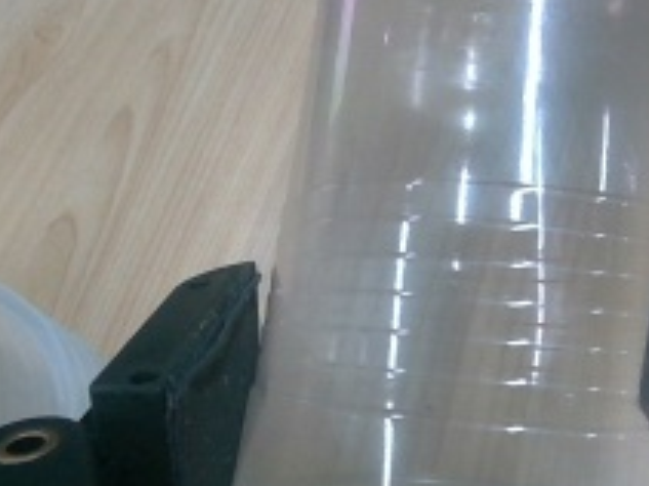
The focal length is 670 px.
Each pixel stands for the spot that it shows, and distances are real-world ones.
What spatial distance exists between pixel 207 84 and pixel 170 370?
210 mm

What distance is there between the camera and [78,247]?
238 mm

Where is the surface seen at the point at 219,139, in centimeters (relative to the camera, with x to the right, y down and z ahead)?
(-3.7, -3.7, 25.1)

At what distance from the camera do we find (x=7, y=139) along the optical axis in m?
0.278

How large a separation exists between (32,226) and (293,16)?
129mm

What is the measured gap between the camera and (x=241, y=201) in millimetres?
232

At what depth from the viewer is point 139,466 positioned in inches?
2.86

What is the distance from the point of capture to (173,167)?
0.248 m

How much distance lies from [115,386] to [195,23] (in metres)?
0.245

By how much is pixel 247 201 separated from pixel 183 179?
0.092 ft

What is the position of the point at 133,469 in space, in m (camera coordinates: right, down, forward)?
(-0.020, 0.024, 0.073)

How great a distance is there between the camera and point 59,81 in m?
0.290

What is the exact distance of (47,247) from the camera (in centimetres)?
24.1

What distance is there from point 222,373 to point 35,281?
0.171m

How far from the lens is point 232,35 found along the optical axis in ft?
0.925

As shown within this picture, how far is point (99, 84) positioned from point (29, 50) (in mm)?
47

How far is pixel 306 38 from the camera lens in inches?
10.67

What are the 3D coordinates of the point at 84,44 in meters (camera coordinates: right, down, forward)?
(-0.100, -0.083, 0.300)
